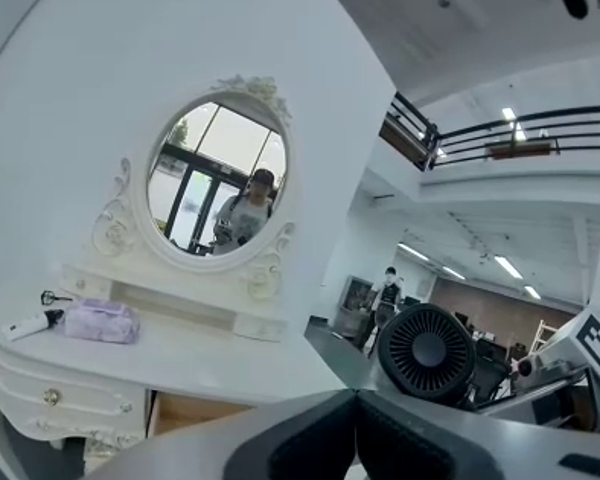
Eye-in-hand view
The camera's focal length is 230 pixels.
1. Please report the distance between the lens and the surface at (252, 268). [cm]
83 cm
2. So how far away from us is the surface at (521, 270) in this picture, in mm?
3454 mm
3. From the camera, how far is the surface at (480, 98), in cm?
270 cm
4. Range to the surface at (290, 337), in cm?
82 cm
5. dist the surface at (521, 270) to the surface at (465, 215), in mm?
2262 mm
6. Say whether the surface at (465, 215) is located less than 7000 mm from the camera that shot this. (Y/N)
Y
